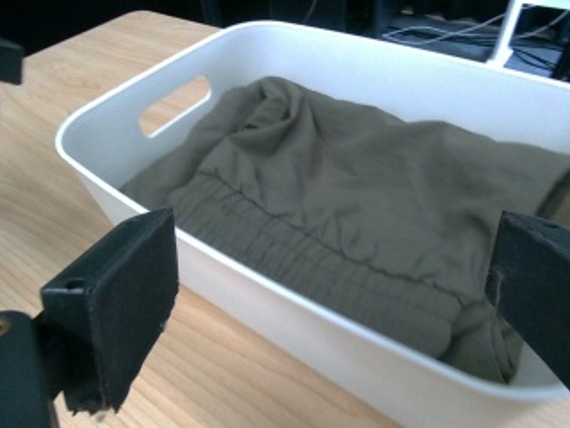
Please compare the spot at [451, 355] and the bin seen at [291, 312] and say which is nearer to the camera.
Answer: The bin seen at [291, 312].
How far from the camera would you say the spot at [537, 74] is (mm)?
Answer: 1522 mm.
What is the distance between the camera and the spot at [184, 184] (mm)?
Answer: 260 mm.
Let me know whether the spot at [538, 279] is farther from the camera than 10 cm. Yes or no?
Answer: No.
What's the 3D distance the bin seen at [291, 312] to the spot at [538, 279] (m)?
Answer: 0.094 m.
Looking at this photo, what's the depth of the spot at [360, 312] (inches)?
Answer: 7.7 in.
